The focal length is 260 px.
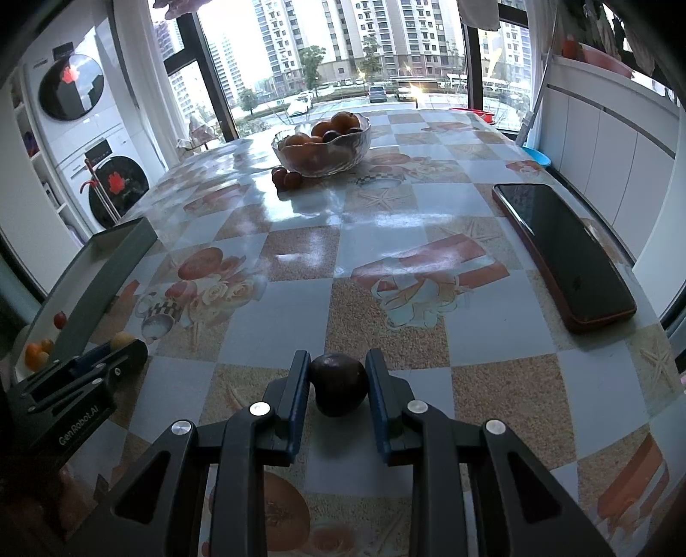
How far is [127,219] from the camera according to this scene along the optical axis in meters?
0.406

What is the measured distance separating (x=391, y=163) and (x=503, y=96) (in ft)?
6.948

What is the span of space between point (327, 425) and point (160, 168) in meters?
2.253

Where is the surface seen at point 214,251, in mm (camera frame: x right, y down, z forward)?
(-116, -40, 230)

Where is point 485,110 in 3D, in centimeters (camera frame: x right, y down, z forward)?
(111.2, -136.6, 137.3)

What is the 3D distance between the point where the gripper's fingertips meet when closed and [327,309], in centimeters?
4.0

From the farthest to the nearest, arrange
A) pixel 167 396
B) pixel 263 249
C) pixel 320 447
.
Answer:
pixel 263 249
pixel 167 396
pixel 320 447

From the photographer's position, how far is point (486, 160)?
0.847 ft

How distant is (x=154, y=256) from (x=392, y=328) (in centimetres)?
28.2

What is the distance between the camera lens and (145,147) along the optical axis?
4.294ft

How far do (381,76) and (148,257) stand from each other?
108.96 inches

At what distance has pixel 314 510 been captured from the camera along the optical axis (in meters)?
0.086

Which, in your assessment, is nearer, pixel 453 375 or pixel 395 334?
pixel 453 375

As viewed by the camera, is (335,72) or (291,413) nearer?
(291,413)

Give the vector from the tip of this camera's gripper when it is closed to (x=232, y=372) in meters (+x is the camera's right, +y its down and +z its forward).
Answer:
(-0.062, 0.010, 0.011)

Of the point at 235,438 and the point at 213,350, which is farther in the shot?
the point at 213,350

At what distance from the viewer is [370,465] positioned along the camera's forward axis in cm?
9.7

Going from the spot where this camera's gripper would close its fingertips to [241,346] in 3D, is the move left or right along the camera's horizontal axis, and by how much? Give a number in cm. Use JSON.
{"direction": "left", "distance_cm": 5.9}

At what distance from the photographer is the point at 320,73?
1909 mm

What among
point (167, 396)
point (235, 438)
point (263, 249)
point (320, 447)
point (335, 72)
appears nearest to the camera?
point (235, 438)

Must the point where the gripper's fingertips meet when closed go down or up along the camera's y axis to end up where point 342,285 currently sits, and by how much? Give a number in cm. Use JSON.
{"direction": "up", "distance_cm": 4.1}

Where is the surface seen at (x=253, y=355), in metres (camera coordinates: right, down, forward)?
(-0.048, 0.036, 0.146)

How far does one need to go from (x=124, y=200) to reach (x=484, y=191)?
1.752 meters

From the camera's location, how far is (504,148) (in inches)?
10.88

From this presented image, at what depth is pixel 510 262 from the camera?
154mm

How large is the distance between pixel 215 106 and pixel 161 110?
0.400 metres

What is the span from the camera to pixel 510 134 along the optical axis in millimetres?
1348
